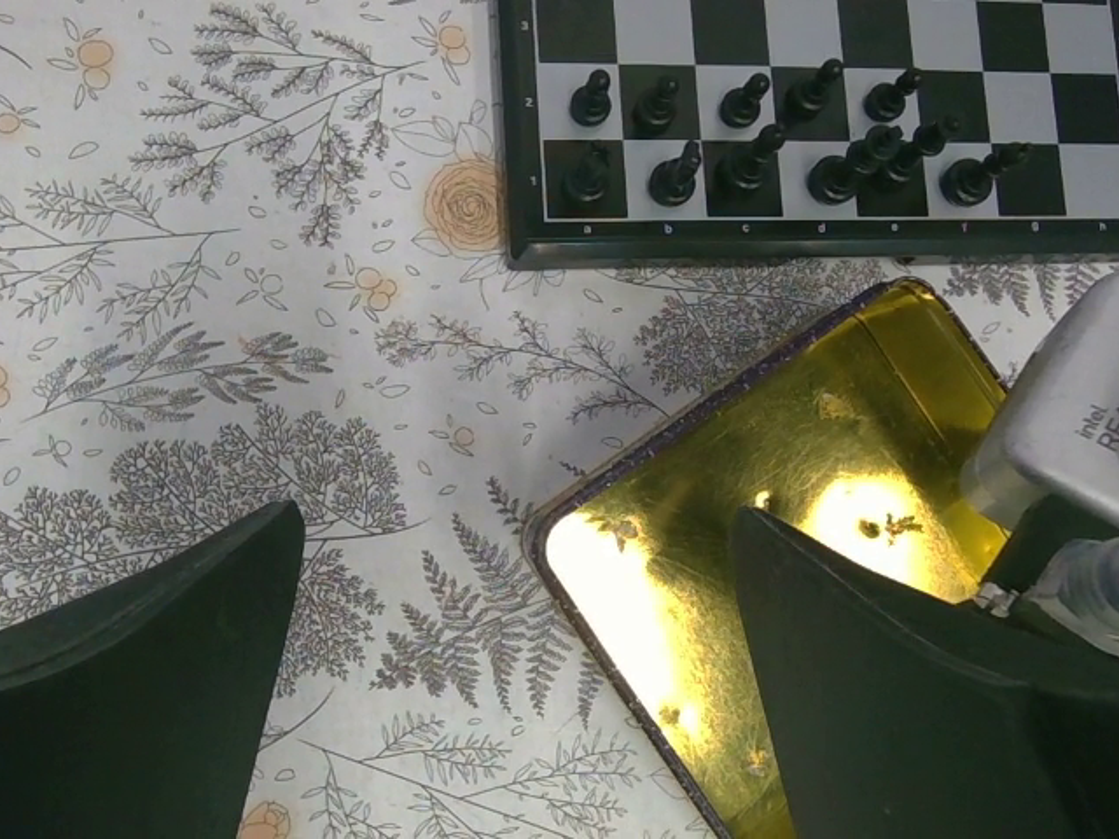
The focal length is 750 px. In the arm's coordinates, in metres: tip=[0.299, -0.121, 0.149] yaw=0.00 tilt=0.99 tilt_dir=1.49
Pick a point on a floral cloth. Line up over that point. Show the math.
Floral cloth: pixel (163, 313)
Spot straight below the gripper: (478, 519)
Error right in the image ≈ -0.120 m
Error up in the image ≈ 0.077 m
Image right, in the arm's axes = (cos(yaw), sin(yaw)) = (cos(0.00), sin(0.00)) = (1.000, 0.000)
Image up, in the arm's axes = (-sin(yaw), cos(yaw)) = (0.000, 1.000)
Move = error right × image right + error up × image up = -0.120 × (1.000, 0.000) + 0.077 × (0.000, 1.000) = (-0.120, 0.077) m
Target = tip + move = (0.299, -0.121) + (-0.120, 0.077) = (0.179, -0.044) m
Distance to move = √((-0.120)² + 0.077²) = 0.143 m
Lined up to begin with (within 0.02 m)? 0.143 ≥ 0.02, so no
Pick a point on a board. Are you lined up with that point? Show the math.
Board: pixel (1028, 62)
Spot straight below the gripper: (478, 519)
Error right in the image ≈ 0.231 m
Error up in the image ≈ 0.195 m
Image right, in the arm's axes = (cos(yaw), sin(yaw)) = (cos(0.00), sin(0.00)) = (1.000, 0.000)
Image up, in the arm's axes = (-sin(yaw), cos(yaw)) = (0.000, 1.000)
Move = error right × image right + error up × image up = 0.231 × (1.000, 0.000) + 0.195 × (0.000, 1.000) = (0.231, 0.195) m
Target = tip + move = (0.299, -0.121) + (0.231, 0.195) = (0.530, 0.074) m
Distance to move = √(0.231² + 0.195²) = 0.302 m
Lined up (within 0.02 m)? 0.302 ≥ 0.02, so no
